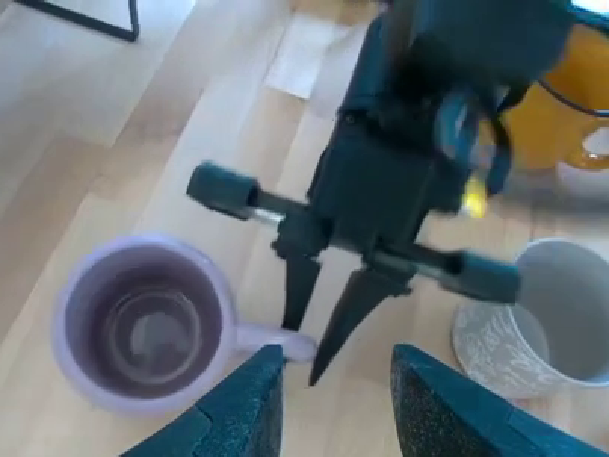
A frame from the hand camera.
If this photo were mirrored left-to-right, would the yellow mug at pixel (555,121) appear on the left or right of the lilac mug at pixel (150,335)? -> left
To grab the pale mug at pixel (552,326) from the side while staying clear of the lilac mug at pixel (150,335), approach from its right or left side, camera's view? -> right
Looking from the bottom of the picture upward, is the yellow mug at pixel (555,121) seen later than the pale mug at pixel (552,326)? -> yes
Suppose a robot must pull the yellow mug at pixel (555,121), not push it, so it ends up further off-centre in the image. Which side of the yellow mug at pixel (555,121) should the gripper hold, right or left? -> right
